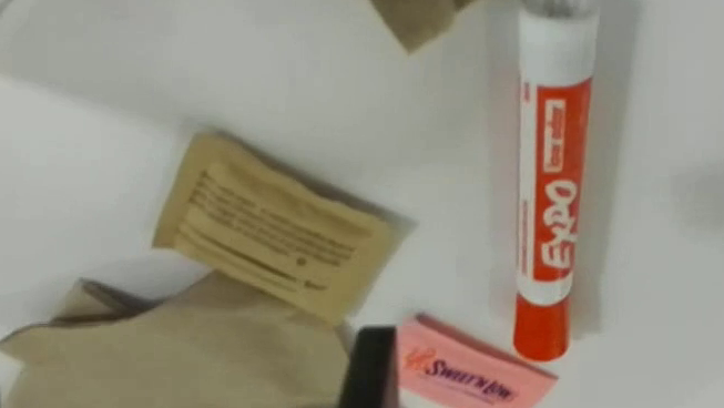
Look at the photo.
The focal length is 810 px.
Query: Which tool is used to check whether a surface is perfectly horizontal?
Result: A spirit level.
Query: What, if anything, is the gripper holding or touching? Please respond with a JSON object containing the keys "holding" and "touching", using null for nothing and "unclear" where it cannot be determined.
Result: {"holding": null, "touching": "unclear"}
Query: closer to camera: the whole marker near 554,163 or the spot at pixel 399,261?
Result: The whole marker near 554,163.
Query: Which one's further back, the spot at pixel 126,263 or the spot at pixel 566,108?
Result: The spot at pixel 126,263.
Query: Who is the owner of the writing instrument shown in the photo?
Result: The photo cannot tell.
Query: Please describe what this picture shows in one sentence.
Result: A red and white Expo marker lies on a white surface alongside a brown packet with printed text, a pink Sweet'N Low packet and pieces of plain brown paper-like material, with a dark object, probably a gripper finger, at the bottom edge.
